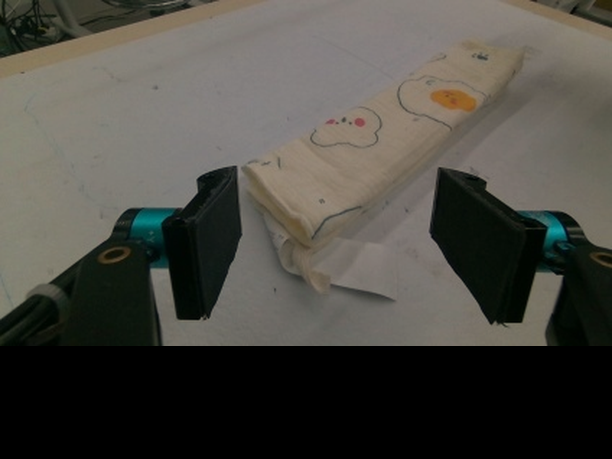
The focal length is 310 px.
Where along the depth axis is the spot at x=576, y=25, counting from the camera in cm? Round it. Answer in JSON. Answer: {"result_cm": 46}
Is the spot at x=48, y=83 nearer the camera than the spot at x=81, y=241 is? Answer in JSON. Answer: {"result": false}
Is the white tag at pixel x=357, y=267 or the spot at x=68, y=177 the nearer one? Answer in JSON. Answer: {"result": "white tag at pixel x=357, y=267"}
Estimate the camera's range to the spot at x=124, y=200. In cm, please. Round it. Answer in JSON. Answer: {"result_cm": 21}
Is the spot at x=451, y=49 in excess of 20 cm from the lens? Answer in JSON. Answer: {"result": true}
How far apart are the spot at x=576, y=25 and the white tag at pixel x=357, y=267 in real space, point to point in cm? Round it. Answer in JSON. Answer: {"result_cm": 53}
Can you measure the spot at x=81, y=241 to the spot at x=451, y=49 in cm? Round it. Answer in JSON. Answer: {"result_cm": 36}
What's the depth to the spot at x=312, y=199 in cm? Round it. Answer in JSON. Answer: {"result_cm": 18}
